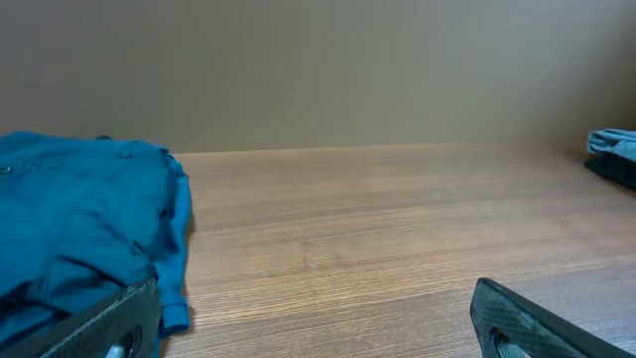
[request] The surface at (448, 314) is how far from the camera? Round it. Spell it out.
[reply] thirty-one centimetres
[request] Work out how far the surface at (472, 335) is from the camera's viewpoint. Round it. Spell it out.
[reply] twenty-nine centimetres
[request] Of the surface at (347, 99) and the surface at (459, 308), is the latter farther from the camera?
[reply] no
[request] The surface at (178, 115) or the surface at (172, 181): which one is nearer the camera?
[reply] the surface at (172, 181)
